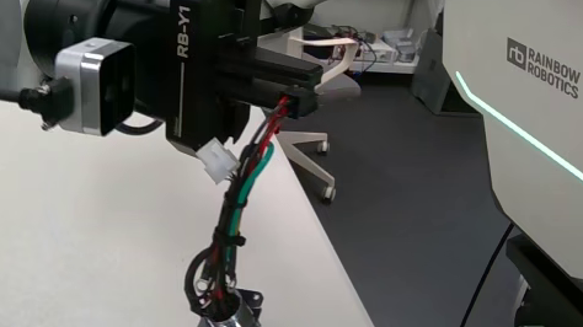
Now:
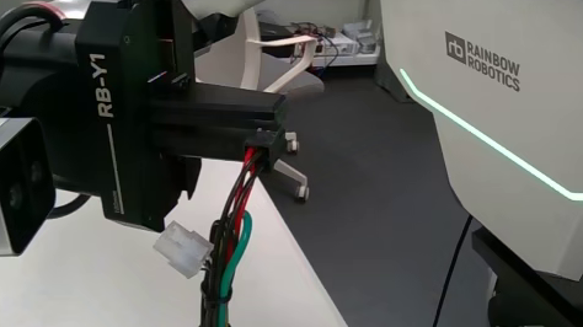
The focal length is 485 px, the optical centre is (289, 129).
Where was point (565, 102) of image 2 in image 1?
out of view
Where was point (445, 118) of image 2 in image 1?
[497, 122]
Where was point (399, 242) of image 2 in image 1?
[420, 253]
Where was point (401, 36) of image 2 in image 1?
[462, 39]
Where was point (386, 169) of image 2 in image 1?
[414, 178]
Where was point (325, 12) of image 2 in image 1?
[366, 17]
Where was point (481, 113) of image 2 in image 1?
[535, 118]
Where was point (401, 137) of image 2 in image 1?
[432, 148]
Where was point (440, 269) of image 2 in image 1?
[460, 284]
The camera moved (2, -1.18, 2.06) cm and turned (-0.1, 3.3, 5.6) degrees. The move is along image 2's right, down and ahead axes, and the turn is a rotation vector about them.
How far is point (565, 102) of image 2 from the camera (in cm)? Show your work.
Same point in image 1: out of view, so can't triangulate
Estimated depth ~ 21.7 cm
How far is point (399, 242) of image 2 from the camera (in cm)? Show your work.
Same point in image 1: (420, 253)
Lens distortion: small
Corrected for the turn = (420, 253) rotated by (0.1, -3.3, -5.6) degrees = (402, 239)
Shift in x = 402 - 399 = 3 px, too small to triangulate
Estimated depth ~ 208.5 cm
